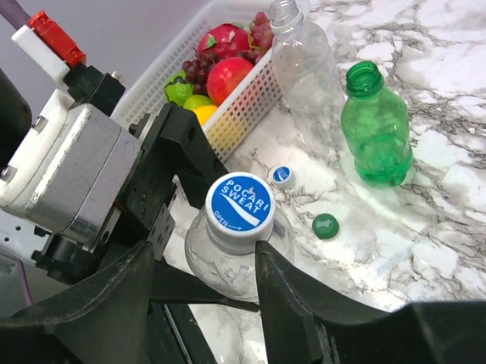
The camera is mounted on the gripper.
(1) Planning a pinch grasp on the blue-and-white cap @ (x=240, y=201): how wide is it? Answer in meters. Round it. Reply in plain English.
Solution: That'd be about 0.03m.
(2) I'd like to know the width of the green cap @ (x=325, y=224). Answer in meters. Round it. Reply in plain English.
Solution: Maybe 0.03m.
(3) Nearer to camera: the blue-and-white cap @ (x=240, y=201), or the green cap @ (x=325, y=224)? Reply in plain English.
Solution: The blue-and-white cap is nearer the lens.
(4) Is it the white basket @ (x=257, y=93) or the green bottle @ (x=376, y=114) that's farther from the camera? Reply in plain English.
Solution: The white basket, it's more distant.
